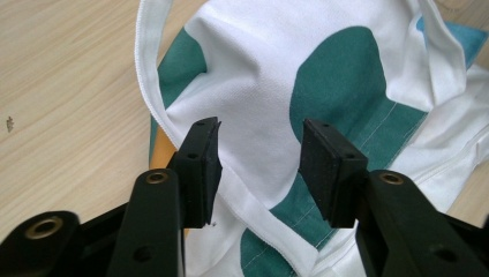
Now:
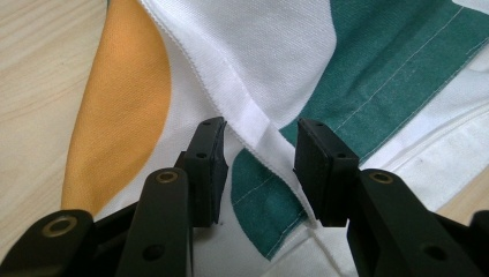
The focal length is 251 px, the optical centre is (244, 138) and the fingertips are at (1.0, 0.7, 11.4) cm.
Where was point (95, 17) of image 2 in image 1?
[141, 136]
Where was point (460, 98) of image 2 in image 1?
[407, 169]
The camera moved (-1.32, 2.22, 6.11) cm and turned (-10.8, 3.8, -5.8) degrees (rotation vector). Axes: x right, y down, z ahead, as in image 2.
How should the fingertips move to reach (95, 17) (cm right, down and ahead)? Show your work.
In image 1: (141, 136)
Lens distortion: small
Corrected for the turn = (141, 136) rotated by (10.8, -3.8, 5.8) degrees = (121, 75)
Disparity in y = 75 - 17 = 58 px
Pixels from centre = 75 - 138 = -63 px
Depth = (focal length * move down - pixels from centre * move ahead) / disparity = (251 * 2.22 - (-63) * 6.11) / 58 = (557.22 - (-384.93)) / 58 = 942.15 / 58 = 16.2 cm
Right of the camera = (x - centre x) * depth / focal length = (95 - 244) * 16.2 / 251 = -9.6 cm
Down from the camera = (y - centre y) * depth / focal length = (17 - 138) * 16.2 / 251 = -7.8 cm
From the fingertips = (right, down, depth) - fingertips = (-9.6, -7.8, 16.2) - (1.0, 0.7, 11.4) = (-10.6, -8.5, 4.8) cm
Would closing now pinch that exact spot? no
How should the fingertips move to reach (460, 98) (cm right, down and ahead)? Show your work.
In image 1: (407, 169)
Lens distortion: small
Corrected for the turn = (407, 169) rotated by (10.8, -3.8, 5.8) degrees = (381, 136)
Disparity in x = 381 - 460 = -79 px
Pixels from centre = 381 - 244 = 137 px
Depth = (focal length * move right - pixels from centre * move ahead) / disparity = (251 * (-1.32) - 137 * 6.11) / (-79) = (-331.32 - 837.07) / (-79) = -1168.39 / (-79) = 14.8 cm
Right of the camera ~ 12.9 cm
Down from the camera ~ -2.4 cm
From the fingertips = (right, down, depth) - fingertips = (12.9, -2.4, 14.8) - (1.0, 0.7, 11.4) = (11.9, -3.1, 3.4) cm
Would closing now pinch that exact spot? no
